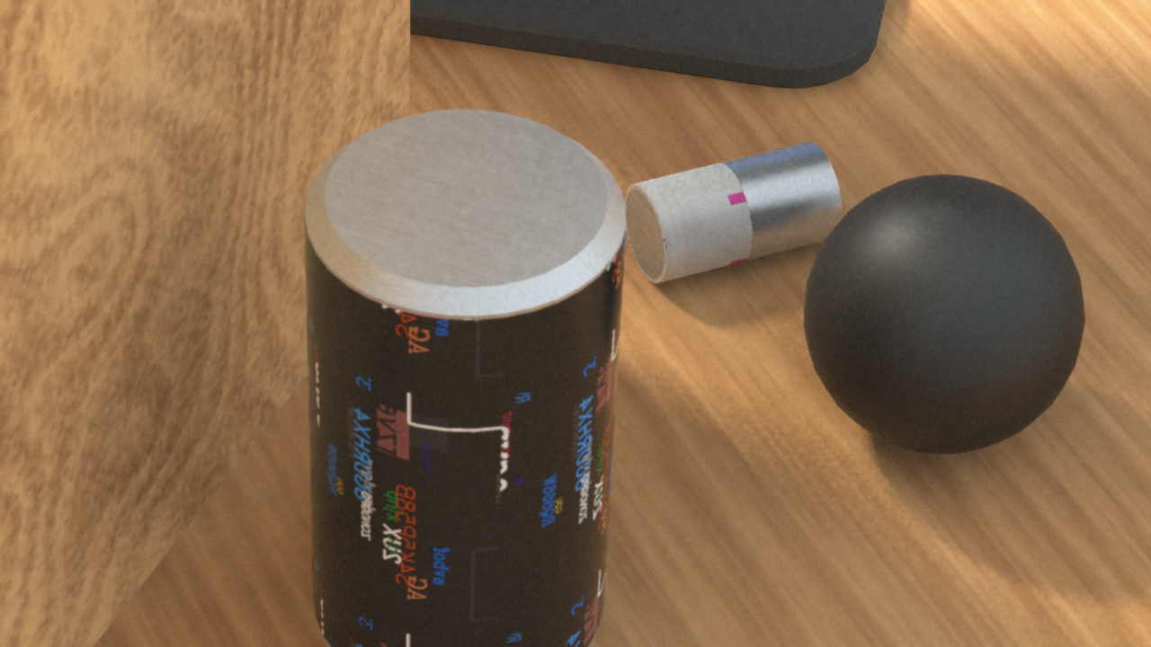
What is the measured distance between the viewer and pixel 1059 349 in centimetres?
76.9

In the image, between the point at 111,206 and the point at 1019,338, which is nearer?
the point at 111,206

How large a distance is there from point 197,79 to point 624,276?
6.92 inches

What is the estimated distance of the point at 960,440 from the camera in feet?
2.541

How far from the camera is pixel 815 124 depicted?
0.898 m

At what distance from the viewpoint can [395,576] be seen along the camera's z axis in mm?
706

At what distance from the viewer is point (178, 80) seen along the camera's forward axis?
69.5cm

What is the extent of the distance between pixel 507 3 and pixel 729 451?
0.178m

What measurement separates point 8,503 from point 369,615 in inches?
3.36

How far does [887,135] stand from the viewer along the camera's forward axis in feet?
2.939

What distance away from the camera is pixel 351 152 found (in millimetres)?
685

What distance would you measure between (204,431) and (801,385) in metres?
0.152

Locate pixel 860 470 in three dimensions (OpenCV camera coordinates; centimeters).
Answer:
(6.8, 3.5, 79.6)

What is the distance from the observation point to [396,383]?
66.9cm

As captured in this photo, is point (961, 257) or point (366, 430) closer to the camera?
point (366, 430)

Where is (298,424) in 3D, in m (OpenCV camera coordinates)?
(-0.067, 0.024, 0.801)

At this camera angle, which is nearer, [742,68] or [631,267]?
[631,267]
